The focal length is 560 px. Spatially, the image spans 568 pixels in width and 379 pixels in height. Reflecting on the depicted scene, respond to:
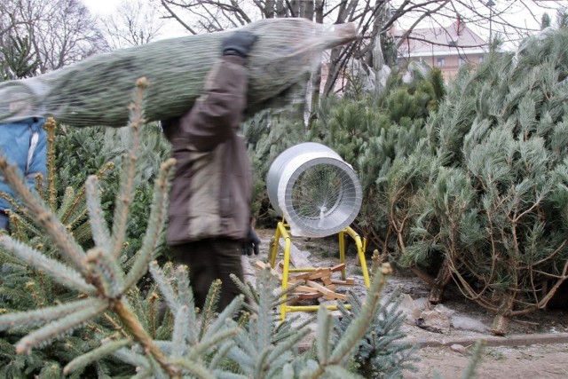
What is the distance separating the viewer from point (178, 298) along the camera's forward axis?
135 cm

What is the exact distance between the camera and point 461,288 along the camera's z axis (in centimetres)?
555

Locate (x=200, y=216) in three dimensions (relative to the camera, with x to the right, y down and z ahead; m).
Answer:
(-0.38, 0.12, 2.57)

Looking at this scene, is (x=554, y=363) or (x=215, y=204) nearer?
(x=215, y=204)

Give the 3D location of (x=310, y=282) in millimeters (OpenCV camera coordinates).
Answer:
(255, 907, 5484)

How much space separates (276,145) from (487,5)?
861 centimetres

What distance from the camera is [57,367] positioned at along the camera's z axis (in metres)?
1.97

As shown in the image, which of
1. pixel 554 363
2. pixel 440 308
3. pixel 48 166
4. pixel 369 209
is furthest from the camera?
pixel 369 209

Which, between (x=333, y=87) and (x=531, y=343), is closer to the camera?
(x=531, y=343)

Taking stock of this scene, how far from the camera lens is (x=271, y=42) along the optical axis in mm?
2594

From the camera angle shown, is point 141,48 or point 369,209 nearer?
point 141,48

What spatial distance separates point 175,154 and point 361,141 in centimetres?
479

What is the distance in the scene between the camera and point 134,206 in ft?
13.1

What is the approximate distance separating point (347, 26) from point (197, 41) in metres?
0.76

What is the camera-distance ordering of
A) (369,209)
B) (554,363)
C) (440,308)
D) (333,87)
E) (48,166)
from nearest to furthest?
(48,166) < (554,363) < (440,308) < (369,209) < (333,87)

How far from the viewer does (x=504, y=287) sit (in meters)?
4.65

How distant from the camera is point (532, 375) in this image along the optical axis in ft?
13.4

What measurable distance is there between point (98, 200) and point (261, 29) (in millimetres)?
1791

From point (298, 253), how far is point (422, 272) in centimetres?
195

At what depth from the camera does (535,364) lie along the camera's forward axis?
168 inches

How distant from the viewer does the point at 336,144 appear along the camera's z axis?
7328mm

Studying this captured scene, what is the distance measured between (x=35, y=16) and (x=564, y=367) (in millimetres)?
26110

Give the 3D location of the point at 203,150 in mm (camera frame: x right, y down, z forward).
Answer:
(-360, -175, 2523)
